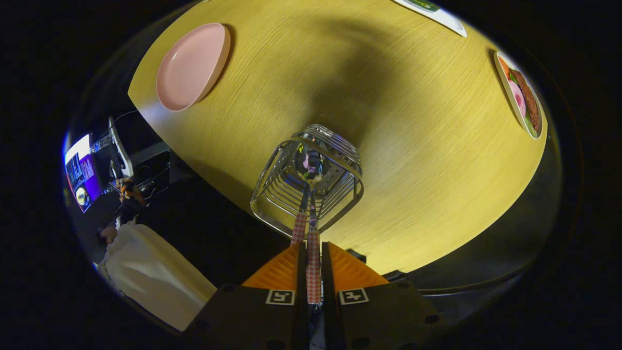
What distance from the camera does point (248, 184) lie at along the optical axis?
272mm

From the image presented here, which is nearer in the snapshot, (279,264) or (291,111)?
(279,264)

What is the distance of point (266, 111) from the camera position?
0.209 meters

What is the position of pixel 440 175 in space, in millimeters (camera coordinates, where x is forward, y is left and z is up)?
(190, -183, 1)

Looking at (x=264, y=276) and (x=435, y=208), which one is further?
(x=435, y=208)

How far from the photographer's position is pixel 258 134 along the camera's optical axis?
225mm

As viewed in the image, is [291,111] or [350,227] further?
[350,227]

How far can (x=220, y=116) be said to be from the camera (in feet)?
0.728

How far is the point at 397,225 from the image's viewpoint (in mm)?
243

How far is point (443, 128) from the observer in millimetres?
162

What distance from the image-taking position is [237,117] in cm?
21.8

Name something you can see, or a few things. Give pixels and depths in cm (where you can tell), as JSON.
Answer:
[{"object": "checkered-handle spoon", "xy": [313, 234], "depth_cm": 13.9}, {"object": "yellow table", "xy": [419, 141], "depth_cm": 17.9}, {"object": "wire cutlery holder", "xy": [310, 185]}]

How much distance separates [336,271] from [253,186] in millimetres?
220

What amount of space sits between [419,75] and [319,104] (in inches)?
5.40

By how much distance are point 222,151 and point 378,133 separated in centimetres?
23.6

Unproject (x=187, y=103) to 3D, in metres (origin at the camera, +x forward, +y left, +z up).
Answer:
(0.211, 0.215, 0.145)

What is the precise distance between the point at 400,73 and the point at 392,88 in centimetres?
2.6

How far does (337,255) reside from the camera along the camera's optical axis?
4.44 inches
